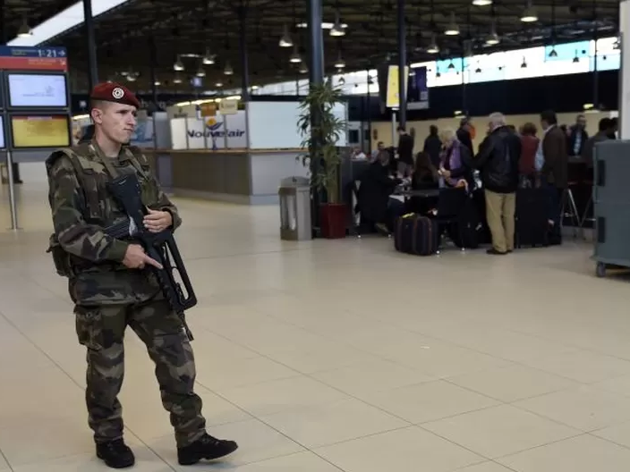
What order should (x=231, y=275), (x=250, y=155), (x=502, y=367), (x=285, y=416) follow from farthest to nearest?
(x=250, y=155) > (x=231, y=275) > (x=502, y=367) > (x=285, y=416)

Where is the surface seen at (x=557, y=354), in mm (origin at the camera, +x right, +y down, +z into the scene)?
(1412, 690, 4615)

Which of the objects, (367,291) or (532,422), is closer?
(532,422)

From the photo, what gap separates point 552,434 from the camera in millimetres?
3407

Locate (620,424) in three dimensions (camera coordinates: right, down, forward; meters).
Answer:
(1.35, 0.83, 3.51)

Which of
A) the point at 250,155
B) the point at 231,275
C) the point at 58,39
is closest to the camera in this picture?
the point at 231,275

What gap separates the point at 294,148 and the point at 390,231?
5983 mm

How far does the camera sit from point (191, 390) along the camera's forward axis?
3070 millimetres

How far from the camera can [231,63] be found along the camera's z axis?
3461 cm

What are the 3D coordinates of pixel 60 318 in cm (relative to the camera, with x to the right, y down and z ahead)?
(-193, 63, 585)

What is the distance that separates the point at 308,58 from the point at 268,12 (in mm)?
13539

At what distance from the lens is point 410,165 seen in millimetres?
13545

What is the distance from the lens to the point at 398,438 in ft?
11.1

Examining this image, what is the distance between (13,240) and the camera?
35.2 ft

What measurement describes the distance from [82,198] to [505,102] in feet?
88.3

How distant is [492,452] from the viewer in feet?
10.6

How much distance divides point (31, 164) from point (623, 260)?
25345 millimetres

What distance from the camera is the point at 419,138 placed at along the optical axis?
33213 mm

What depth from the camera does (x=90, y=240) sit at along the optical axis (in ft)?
9.16

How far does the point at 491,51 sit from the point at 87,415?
31.2 metres

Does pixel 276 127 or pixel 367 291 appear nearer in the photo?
pixel 367 291

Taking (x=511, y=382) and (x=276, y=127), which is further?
(x=276, y=127)

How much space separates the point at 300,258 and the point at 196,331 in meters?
3.16
